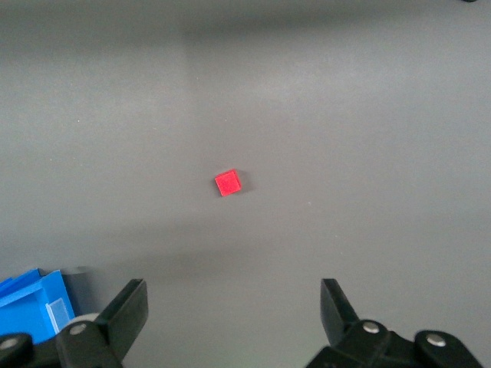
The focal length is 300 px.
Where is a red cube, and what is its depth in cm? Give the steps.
Location: (227, 180)
Opposite edges: (217, 186), (238, 178)
Apparent span = √((238 − 217)² + (186 − 178)²) = 22 px
Actual span ≈ 4.2 cm
Depth = focal length × actual span ÷ apparent span = 300 × 4.2 ÷ 22 = 57.3 cm
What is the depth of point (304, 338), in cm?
62.4
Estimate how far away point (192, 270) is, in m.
0.595
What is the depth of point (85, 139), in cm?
54.7
